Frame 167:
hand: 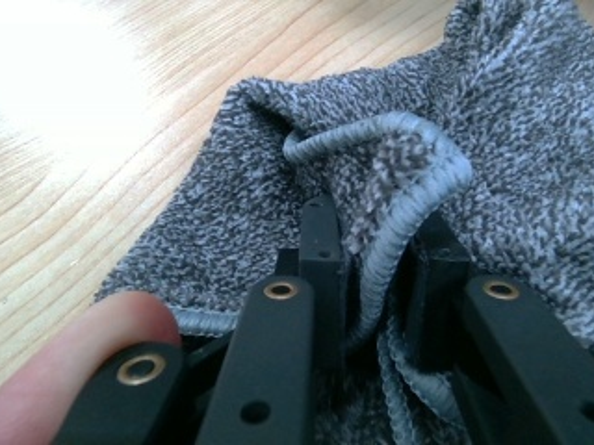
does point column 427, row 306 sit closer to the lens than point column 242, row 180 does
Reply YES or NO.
YES
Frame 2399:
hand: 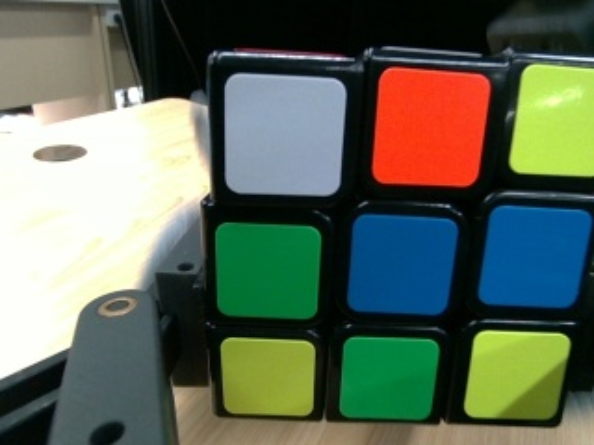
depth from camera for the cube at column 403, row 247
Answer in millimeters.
Around 67 mm
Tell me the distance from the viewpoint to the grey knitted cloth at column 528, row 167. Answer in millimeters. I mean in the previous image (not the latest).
Around 96 mm
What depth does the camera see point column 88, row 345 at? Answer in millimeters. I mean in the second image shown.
Around 63 mm
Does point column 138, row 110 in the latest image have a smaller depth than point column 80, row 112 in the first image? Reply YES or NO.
NO
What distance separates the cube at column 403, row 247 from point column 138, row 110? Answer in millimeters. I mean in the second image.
Around 591 mm
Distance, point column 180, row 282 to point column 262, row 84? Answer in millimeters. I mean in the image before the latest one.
Around 57 mm
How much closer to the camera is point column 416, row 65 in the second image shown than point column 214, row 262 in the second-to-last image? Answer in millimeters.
42 mm
